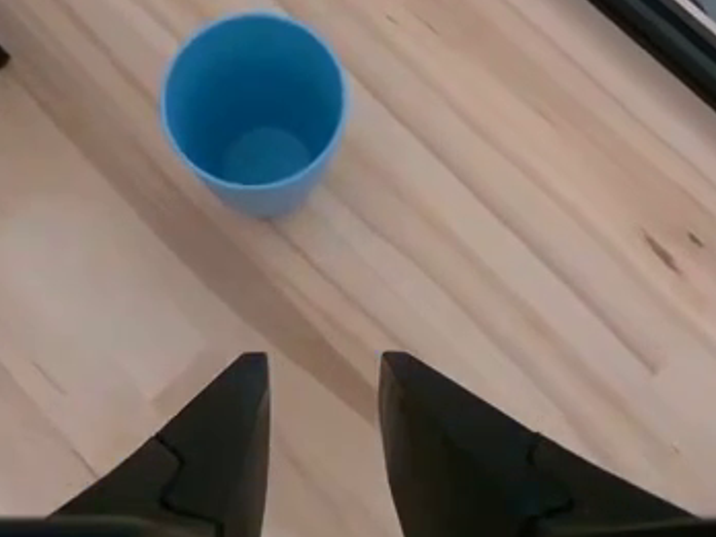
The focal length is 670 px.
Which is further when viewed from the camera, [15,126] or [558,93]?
[558,93]

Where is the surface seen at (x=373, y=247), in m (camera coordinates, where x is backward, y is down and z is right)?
(-0.377, -0.011, 0.007)

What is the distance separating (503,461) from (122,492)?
1.54 inches

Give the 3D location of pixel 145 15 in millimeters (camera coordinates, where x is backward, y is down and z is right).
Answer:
(-385, -151, -127)

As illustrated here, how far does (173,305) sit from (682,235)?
283 millimetres

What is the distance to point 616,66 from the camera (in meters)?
0.41

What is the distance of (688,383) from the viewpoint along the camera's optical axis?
0.38m

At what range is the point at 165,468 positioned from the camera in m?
0.07

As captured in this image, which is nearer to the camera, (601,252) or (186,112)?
(186,112)

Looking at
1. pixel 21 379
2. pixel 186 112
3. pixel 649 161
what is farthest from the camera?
pixel 649 161

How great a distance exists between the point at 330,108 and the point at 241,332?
132mm

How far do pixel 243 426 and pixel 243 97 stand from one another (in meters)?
0.29

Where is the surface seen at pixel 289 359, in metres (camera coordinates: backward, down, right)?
(-0.362, 0.049, -0.038)

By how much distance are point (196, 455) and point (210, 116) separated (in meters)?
0.29

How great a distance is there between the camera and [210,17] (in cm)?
38.8

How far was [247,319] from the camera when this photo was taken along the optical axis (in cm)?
36.3

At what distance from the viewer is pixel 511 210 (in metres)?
0.39

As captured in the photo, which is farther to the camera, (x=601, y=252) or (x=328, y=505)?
(x=601, y=252)

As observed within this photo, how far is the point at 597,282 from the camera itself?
0.39 m

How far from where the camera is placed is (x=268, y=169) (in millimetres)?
378

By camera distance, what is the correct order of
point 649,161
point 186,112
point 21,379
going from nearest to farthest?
point 186,112 → point 21,379 → point 649,161

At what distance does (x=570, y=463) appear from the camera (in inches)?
2.91

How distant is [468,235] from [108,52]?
23.4 cm
